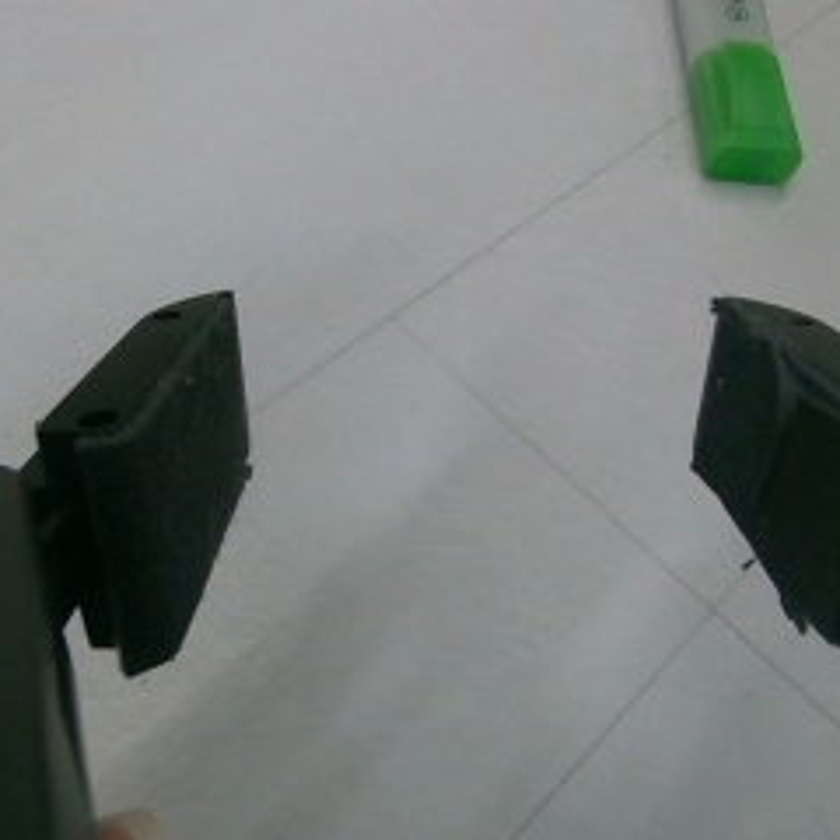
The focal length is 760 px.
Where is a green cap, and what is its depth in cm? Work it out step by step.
Location: (740, 99)
Endpoints: (698, 123), (788, 106)
Span in pixels = sqrt((788 - 698)**2 + (123 - 106)**2) = 92 px
True span ~ 2.3 cm
Distance = focal length * true span / span in pixels = 760 * 2.3 / 92 = 19.0 cm
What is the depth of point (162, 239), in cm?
18.2
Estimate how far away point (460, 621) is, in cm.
14.0
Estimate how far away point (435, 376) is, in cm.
16.7
